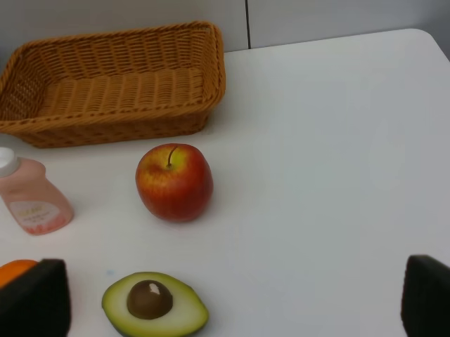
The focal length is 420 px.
**Reading the photo row by row from the bottom, which of the avocado or the red apple would you reach first?**
The avocado.

**Should a planner that only sees the left half of the picture be able to grasp the avocado?**
Yes.

